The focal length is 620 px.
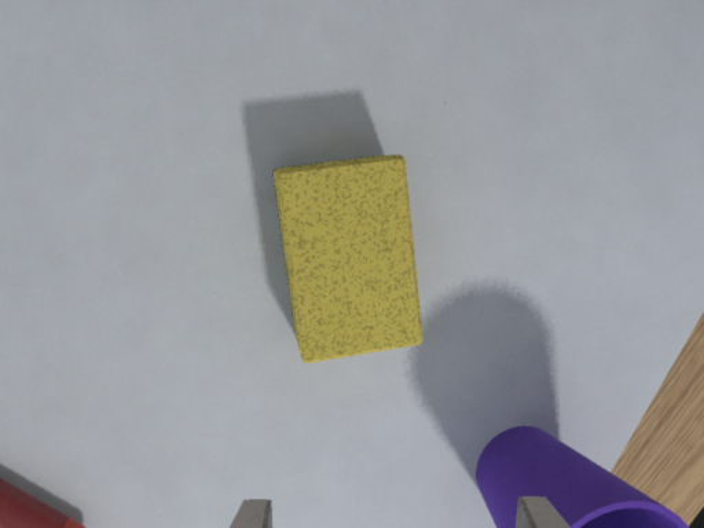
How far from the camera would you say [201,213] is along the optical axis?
0.301 meters

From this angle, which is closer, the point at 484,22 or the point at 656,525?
the point at 656,525

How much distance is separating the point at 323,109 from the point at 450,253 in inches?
3.89

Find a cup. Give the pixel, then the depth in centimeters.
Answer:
(564, 484), 27.5 centimeters

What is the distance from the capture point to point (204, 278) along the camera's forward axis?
30.6 centimetres

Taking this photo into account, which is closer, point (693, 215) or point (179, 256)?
point (179, 256)

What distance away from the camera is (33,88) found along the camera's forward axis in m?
0.279

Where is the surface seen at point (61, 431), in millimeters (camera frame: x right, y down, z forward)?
(-144, 83, 307)

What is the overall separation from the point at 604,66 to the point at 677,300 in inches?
5.44

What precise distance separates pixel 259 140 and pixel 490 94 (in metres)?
0.119

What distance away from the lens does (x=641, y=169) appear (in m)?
0.335

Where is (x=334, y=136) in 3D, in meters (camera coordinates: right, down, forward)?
(-0.008, -0.063, 0.305)

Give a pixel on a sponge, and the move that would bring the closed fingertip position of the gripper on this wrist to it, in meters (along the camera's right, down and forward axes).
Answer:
(349, 256), offset (-0.008, -0.048, 0.167)

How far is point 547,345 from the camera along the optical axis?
34.3cm

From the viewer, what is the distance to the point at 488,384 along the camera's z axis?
0.341 metres

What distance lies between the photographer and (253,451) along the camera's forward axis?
0.325 meters

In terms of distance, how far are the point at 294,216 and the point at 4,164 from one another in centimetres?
13.7

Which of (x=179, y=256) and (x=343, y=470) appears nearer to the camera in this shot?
(x=179, y=256)

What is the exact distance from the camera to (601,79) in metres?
0.323
